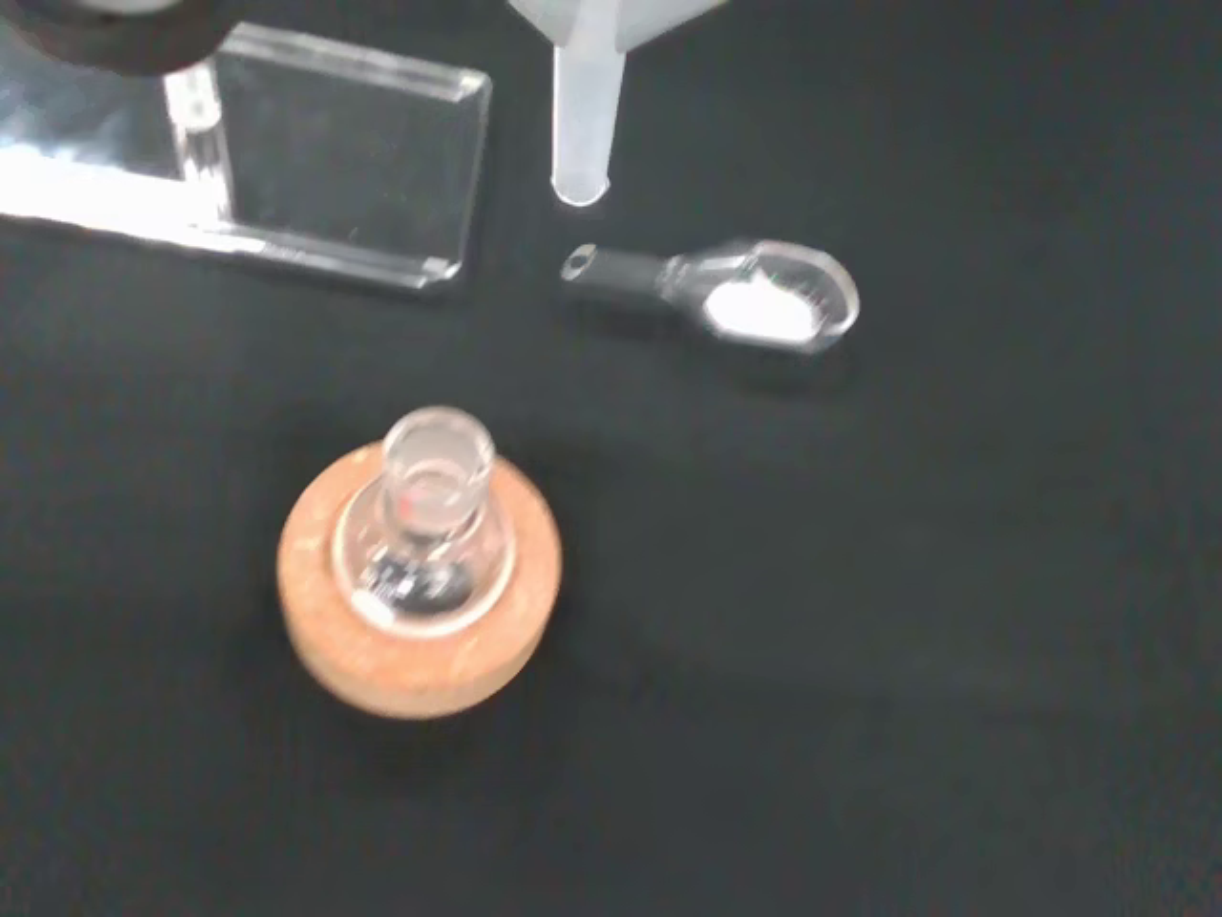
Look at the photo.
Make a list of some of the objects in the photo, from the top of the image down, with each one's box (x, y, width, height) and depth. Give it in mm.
1. clear acrylic stand: [0, 23, 491, 267], 424 mm
2. glass round-bottom flask: [332, 409, 184, 229], 307 mm

